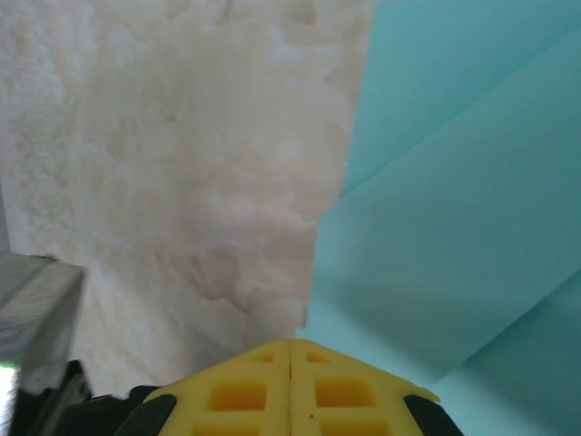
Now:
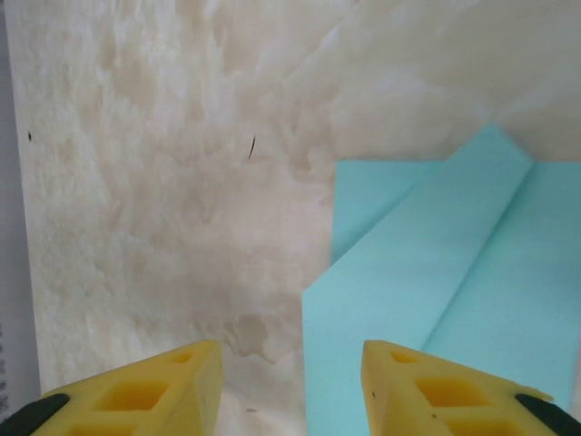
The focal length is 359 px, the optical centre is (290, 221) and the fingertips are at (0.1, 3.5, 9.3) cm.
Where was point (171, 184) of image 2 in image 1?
[128, 69]
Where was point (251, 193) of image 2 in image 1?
[227, 71]
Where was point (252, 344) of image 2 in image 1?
[222, 286]
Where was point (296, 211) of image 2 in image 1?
[289, 94]
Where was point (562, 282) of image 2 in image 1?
out of view
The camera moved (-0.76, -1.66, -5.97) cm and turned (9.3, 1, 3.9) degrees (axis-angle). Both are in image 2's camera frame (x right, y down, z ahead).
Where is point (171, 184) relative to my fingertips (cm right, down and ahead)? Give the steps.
In image 1: (128, 69)
Lens distortion: small
With the camera's turn undone = (128, 69) rotated by (-9.3, -1, -3.9) degrees = (121, 144)
Disparity in x = 121 − 171 = -50 px
Pixels from centre = 121 − 290 = -169 px
Depth = (focal length × move right − pixels from centre × move ahead) ÷ disparity = (359 × (-0.76) − (-169) × (-5.97)) ÷ (-50) = (-272.84 − 1008.93) ÷ (-50) = -1281.77 ÷ (-50) = 25.6 cm
Right of the camera = (x − centre x) × depth ÷ focal length = (171 − 290) × 25.6 ÷ 359 = -8.5 cm
Down from the camera = (y − centre y) × depth ÷ focal length = (184 − 221) × 25.6 ÷ 359 = -2.6 cm
From the fingertips = (right, down, depth) − fingertips = (-8.5, -2.6, 25.6) − (0.1, 3.5, 9.3) = (-8.6, -6.1, 16.3) cm
Would closing now pinch that exact spot? no
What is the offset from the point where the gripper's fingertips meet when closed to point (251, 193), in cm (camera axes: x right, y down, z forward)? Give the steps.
In image 1: (227, 71)
Lens distortion: small
With the camera's turn undone = (227, 71) rotated by (-9.3, -1, -3.9) degrees = (216, 140)
Disparity in y = 140 − 193 = -53 px
Pixels from centre = 140 − 221 = -81 px
Depth = (focal length × move down − pixels from centre × move ahead) ÷ disparity = (359 × (-1.66) − (-81) × (-5.97)) ÷ (-53) = (-595.94 − 483.57) ÷ (-53) = -1079.51 ÷ (-53) = 20.4 cm
Right of the camera = (x − centre x) × depth ÷ focal length = (251 − 290) × 20.4 ÷ 359 = -2.2 cm
Down from the camera = (y − centre y) × depth ÷ focal length = (193 − 221) × 20.4 ÷ 359 = -1.6 cm
From the fingertips = (right, down, depth) − fingertips = (-2.2, -1.6, 20.4) − (0.1, 3.5, 9.3) = (-2.3, -5.1, 11.1) cm
Would closing now pinch that exact spot? no
